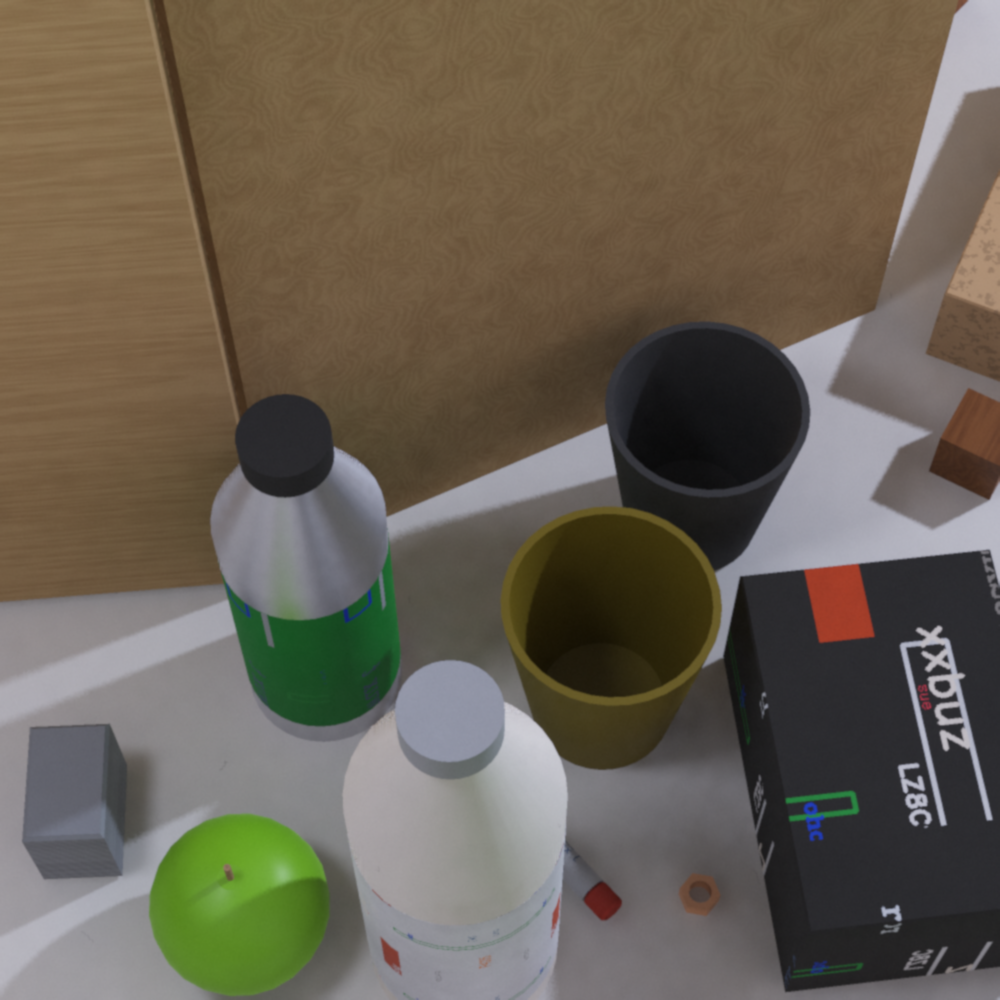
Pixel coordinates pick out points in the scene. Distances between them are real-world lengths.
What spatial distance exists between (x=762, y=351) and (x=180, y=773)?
0.880ft

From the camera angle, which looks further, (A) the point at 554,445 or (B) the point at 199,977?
(A) the point at 554,445

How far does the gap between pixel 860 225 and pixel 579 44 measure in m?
0.214

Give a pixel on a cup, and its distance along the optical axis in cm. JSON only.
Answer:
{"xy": [706, 431], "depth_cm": 84.4}

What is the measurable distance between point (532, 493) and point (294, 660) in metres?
0.154

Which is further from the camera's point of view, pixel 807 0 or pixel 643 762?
pixel 643 762

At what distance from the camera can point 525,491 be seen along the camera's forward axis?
2.812ft

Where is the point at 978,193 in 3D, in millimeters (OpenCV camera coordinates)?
(207, -133, 927)

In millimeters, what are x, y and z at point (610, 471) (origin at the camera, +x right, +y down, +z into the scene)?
(45, -11, 862)

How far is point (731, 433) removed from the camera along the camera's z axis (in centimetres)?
83.8

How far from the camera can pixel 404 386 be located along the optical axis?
0.775 meters

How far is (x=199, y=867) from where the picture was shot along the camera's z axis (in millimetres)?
724

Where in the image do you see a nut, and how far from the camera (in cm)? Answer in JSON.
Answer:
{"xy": [702, 883], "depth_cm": 77.4}

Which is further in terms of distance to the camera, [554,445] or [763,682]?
[554,445]

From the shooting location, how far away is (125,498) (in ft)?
2.522

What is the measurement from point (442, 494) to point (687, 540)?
0.464 feet

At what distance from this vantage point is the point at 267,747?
805 millimetres

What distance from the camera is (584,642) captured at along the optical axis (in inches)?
32.23

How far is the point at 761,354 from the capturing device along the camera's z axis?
796 millimetres
